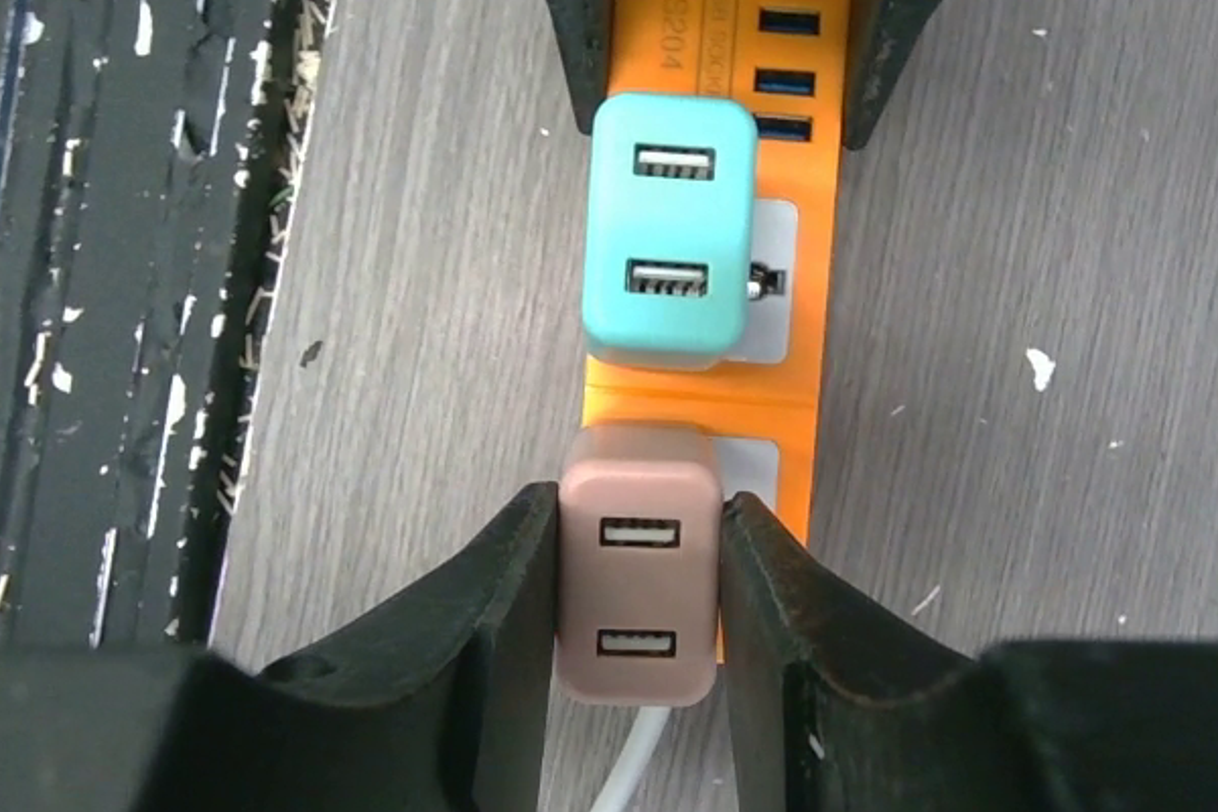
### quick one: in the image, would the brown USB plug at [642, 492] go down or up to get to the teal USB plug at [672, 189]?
Up.

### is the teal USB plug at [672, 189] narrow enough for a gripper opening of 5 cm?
Yes.

